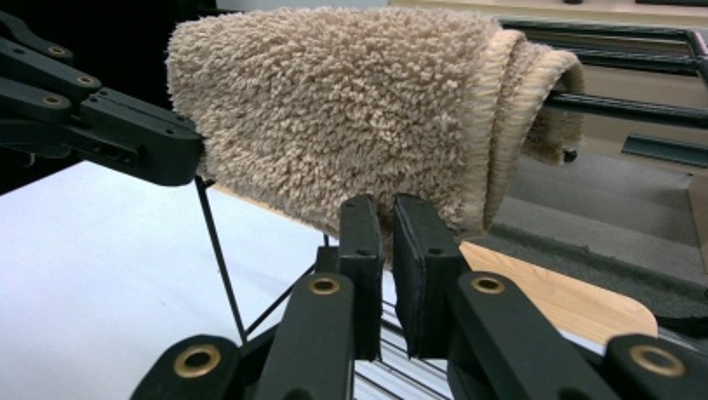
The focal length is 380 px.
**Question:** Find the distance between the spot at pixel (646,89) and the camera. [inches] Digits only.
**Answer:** 42.1

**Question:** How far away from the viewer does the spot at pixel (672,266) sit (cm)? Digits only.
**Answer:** 123.7

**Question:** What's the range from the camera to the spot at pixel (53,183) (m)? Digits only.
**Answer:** 0.571

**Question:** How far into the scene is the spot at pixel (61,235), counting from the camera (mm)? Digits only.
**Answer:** 468

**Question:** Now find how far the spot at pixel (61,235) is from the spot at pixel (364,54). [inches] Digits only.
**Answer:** 20.4

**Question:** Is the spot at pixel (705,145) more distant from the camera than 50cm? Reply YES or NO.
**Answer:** YES.

